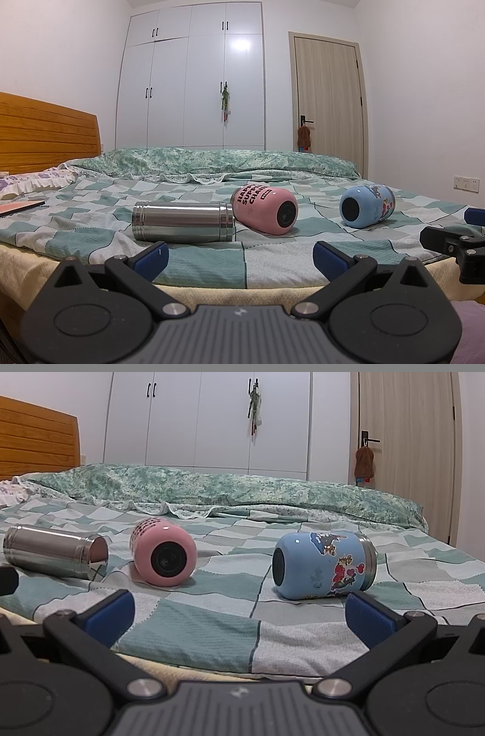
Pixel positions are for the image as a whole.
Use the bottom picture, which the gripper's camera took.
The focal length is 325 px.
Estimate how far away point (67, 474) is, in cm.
144.4
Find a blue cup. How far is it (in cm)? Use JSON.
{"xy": [324, 566], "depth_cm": 34.9}
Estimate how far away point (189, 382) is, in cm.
236.1
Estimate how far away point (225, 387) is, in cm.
231.0
